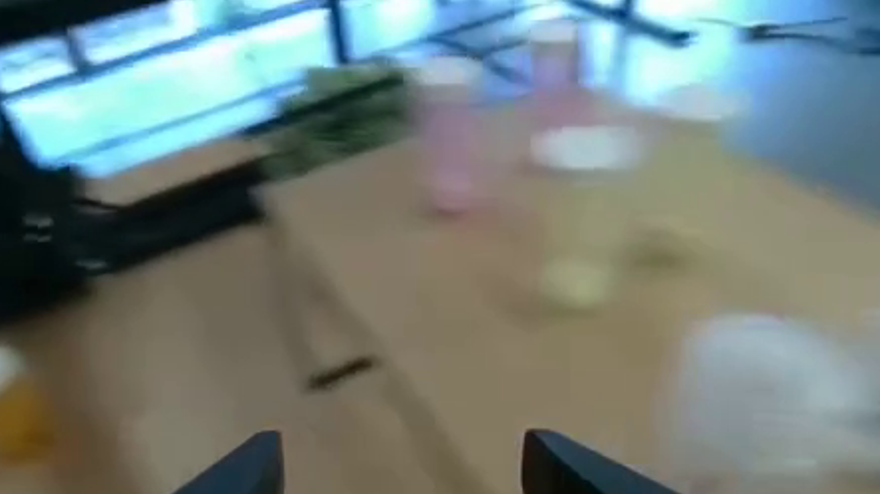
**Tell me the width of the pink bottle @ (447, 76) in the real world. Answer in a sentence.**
I'd put it at 0.9 inches.

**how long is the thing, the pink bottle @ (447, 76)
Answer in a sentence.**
My estimate is 2.5 inches.

